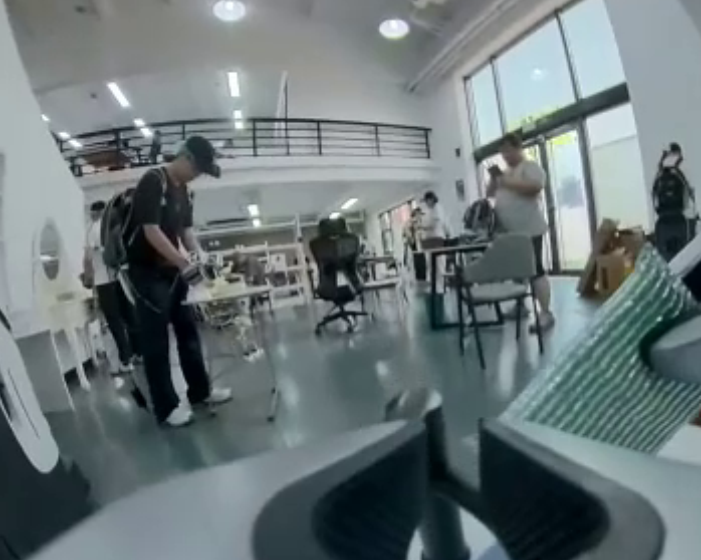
Guess how far the surface at (615,121) is from the lens. 261 centimetres
Does the surface at (420,334) appear closer to the camera than the surface at (637,330) in this picture? (yes/no) no
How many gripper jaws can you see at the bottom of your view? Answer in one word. Two
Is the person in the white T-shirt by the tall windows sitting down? No, they're standing.
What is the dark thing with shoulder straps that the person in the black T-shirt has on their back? A backpack.
Which is the more distant of the spot located at (625,356) and the surface at (250,376)? the surface at (250,376)
